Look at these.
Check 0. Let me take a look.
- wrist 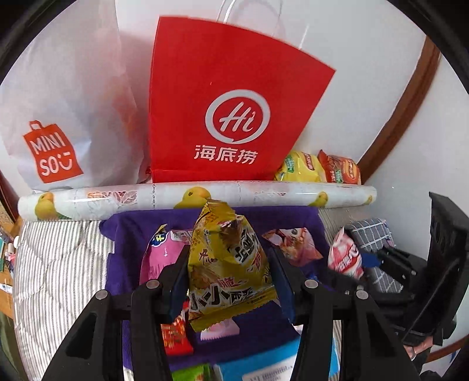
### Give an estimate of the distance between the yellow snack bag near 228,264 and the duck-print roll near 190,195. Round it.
7 in

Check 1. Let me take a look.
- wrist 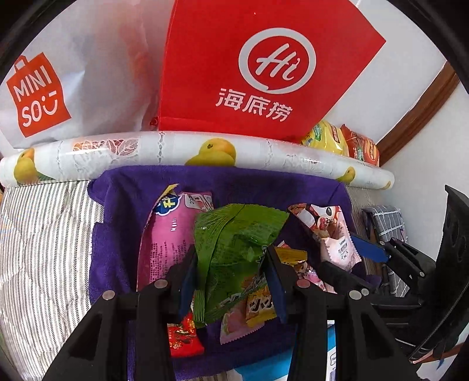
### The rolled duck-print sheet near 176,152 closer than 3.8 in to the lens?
No

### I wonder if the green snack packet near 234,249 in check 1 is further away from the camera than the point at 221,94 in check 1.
No

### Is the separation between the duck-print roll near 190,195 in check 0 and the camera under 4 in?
No

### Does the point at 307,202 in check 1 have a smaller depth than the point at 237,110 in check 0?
No

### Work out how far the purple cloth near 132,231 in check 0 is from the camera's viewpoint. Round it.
9 in

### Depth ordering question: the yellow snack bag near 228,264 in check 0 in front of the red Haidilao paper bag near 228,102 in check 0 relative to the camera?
Yes

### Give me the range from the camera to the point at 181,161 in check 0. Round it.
10 in

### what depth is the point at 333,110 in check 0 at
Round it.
14 in

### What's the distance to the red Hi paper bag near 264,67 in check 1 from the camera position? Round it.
6 in

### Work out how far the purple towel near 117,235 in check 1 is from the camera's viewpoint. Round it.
5 in

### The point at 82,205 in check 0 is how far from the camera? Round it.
7 in

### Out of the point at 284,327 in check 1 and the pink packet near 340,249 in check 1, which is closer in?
The pink packet near 340,249 in check 1

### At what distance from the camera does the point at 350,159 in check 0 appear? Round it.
19 in

